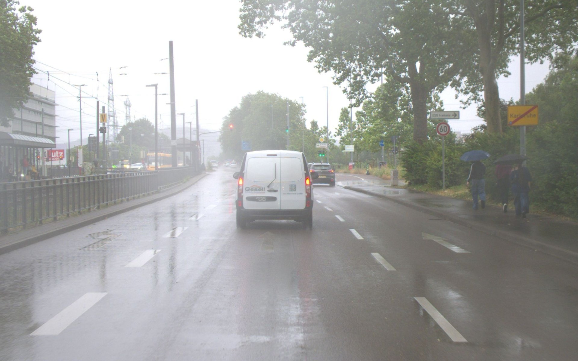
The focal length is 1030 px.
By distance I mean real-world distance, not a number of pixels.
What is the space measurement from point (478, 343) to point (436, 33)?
1335 inches

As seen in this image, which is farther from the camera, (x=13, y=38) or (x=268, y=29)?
(x=13, y=38)

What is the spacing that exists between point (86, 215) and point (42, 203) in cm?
201

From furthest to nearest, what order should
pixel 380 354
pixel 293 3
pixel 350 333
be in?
pixel 293 3 → pixel 350 333 → pixel 380 354

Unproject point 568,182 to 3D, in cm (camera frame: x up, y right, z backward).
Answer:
(-13, 677, -2478)

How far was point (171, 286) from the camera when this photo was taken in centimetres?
1105

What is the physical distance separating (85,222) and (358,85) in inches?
1495

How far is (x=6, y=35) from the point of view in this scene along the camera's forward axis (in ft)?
249

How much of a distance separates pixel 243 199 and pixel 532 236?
6.31 metres

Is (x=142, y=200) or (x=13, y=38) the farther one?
(x=13, y=38)

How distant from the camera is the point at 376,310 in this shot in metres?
9.33

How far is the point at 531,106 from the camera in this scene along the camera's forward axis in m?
30.3

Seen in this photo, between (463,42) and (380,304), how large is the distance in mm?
30159

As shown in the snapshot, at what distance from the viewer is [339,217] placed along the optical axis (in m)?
26.4

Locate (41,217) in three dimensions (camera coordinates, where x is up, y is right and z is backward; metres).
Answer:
(-0.86, -5.14, -21.62)

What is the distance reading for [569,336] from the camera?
803 centimetres

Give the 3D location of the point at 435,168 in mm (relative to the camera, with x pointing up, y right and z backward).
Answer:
(387, 6515, -45209)

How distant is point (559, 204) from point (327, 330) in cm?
1942

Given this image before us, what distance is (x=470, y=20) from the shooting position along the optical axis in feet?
133

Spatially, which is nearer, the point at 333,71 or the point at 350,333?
the point at 350,333

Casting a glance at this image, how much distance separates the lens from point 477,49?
3901 centimetres

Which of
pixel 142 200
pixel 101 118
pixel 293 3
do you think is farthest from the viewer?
pixel 293 3

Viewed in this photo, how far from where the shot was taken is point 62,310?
9196mm
